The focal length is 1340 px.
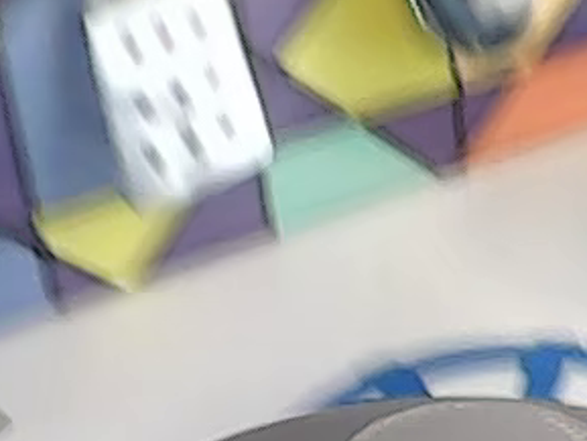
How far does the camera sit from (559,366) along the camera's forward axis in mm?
276

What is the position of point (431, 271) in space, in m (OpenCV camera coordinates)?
(0.033, 0.012, 0.320)

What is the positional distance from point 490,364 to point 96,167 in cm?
10.5

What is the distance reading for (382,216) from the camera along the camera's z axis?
0.348m

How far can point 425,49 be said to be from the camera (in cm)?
34.0

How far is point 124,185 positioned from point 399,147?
0.080m

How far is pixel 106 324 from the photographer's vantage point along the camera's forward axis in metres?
0.323

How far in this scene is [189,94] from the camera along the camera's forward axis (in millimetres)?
298

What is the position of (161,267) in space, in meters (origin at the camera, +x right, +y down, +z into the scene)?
(-0.033, 0.012, 0.336)

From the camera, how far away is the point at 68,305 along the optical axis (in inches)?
12.99

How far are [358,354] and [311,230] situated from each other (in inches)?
2.38

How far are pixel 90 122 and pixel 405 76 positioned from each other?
81 mm

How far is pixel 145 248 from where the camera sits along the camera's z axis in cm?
33.2

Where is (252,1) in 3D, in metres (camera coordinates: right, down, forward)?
(-0.010, -0.051, 0.316)

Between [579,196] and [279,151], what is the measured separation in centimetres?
7.9

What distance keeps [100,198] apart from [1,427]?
0.203 feet

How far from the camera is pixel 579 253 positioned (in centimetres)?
31.8

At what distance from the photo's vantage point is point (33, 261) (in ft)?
1.054
